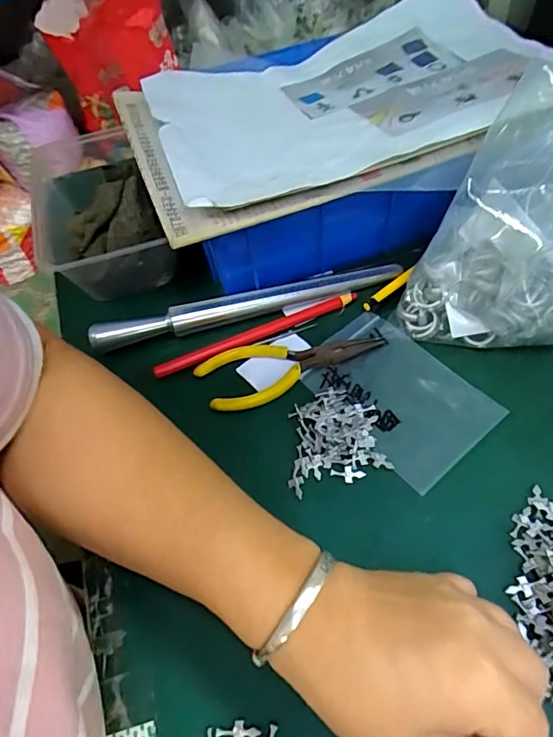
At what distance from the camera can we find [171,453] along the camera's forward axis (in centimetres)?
24.5

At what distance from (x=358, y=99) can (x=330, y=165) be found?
10.1cm

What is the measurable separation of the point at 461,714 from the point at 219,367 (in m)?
0.246

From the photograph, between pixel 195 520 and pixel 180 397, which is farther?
pixel 180 397

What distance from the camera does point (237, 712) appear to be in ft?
0.800

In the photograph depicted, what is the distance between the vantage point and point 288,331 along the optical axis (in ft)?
1.222

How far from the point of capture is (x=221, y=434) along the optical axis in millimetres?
335

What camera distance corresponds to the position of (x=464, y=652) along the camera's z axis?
186 mm

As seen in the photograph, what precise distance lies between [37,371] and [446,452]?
23.8 cm

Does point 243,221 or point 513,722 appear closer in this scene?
point 513,722

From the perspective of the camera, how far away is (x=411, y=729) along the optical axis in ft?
0.604

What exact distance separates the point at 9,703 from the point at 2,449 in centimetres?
10.8

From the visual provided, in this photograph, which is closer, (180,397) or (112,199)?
(180,397)

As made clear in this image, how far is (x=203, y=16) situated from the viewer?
65.93 inches

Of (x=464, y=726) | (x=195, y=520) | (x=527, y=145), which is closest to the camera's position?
(x=464, y=726)

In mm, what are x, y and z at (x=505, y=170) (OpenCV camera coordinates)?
(145, -125, 310)

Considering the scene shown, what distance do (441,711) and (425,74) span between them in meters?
0.405

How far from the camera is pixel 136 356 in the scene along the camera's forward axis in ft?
1.217

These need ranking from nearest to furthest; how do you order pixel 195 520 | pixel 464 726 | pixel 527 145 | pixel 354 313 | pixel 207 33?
1. pixel 464 726
2. pixel 195 520
3. pixel 527 145
4. pixel 354 313
5. pixel 207 33

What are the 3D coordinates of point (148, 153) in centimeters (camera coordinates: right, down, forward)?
(-9.2, -15.6, 35.4)

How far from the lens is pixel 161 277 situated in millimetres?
404

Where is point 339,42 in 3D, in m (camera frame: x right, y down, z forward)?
(0.055, -0.287, 0.431)

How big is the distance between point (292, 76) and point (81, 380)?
348 mm
